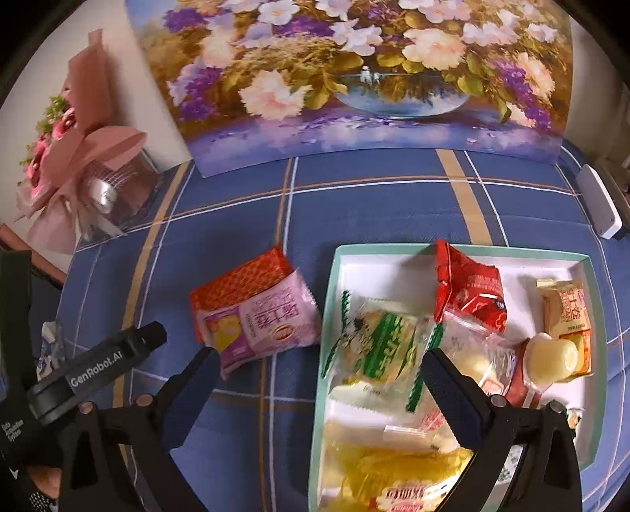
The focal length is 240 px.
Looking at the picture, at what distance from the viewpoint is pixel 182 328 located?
0.766ft

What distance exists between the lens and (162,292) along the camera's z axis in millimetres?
261

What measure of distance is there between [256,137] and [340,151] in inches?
4.57

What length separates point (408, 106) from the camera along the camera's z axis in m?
0.227

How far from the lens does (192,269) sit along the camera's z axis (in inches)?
10.40

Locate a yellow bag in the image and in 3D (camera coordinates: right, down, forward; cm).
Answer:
(397, 472), at (5.0, 12.3, 10.9)

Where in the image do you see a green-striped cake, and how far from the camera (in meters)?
[378, 342], 0.148 meters

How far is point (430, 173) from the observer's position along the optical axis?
25.2 cm

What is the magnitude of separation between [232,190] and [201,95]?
5.86 inches

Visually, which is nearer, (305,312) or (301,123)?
(305,312)

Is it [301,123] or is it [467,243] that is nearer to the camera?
[467,243]

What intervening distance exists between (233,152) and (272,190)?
0.096 m

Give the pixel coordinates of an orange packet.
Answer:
(567,315)

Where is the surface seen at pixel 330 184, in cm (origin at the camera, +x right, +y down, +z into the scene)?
(1.4, -10.9, 27.2)

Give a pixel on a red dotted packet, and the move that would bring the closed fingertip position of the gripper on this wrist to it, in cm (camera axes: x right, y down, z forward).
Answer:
(240, 275), offset (-7.9, -3.8, 10.3)

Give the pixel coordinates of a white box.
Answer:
(598, 204)

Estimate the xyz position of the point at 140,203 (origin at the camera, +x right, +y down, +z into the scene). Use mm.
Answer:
(-322, -133, 334)

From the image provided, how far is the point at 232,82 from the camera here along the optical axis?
0.212 m

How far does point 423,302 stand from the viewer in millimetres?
193

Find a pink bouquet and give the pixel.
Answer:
(82, 165)

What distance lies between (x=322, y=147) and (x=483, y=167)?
8.73 inches

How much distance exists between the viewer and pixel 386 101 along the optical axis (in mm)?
227

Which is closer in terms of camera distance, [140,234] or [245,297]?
[245,297]
